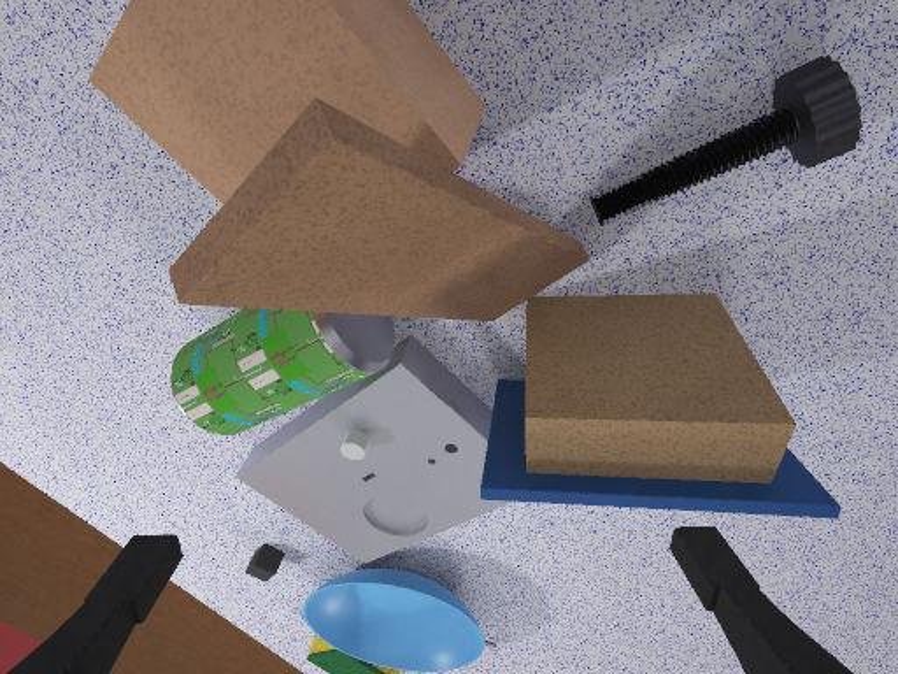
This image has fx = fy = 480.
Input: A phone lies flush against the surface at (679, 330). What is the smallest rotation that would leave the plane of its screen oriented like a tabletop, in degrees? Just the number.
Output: 90
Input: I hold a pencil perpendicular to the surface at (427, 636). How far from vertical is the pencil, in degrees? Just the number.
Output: 34
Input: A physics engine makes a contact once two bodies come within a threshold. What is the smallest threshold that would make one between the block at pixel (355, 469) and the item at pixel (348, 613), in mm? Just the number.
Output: 17
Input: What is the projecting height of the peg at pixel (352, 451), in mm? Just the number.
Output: 12
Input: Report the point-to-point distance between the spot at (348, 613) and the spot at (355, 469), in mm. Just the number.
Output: 268
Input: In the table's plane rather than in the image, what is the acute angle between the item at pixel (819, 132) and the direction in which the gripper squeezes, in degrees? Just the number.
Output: 31
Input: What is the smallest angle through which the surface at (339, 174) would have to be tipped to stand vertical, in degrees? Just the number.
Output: 41
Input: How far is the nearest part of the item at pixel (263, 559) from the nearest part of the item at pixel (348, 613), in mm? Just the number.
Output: 39
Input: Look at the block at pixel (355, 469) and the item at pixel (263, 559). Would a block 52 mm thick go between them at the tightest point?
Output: Yep.
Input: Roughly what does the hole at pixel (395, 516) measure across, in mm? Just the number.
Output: 51
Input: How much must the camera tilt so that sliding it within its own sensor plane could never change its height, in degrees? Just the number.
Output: 36
